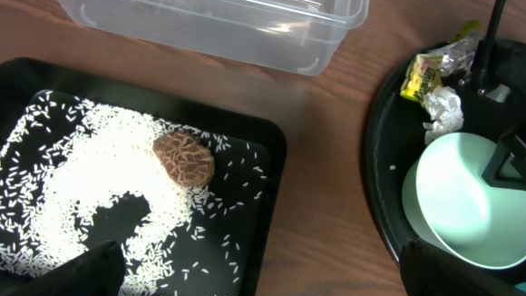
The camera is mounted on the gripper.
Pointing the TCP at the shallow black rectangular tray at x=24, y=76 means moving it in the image up.
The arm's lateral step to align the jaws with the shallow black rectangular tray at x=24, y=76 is 0.229 metres left.
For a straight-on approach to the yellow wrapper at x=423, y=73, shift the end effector 0.176 metres right and 0.008 metres up.
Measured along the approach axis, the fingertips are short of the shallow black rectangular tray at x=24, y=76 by 0.210 metres.
